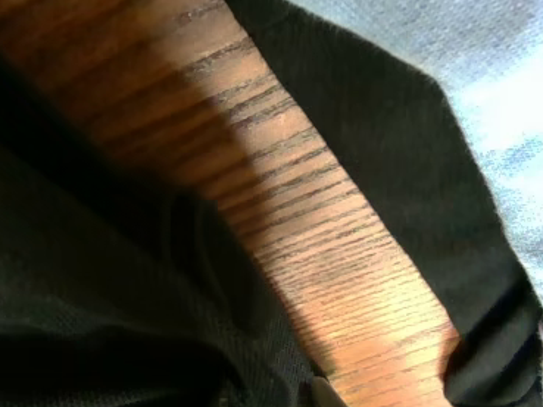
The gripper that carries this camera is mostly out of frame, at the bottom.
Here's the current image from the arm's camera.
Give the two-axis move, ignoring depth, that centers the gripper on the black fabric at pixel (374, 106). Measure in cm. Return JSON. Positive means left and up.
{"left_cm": -1.9, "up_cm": 5.6}

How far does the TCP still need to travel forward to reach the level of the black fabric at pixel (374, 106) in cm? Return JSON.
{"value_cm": 0.9}

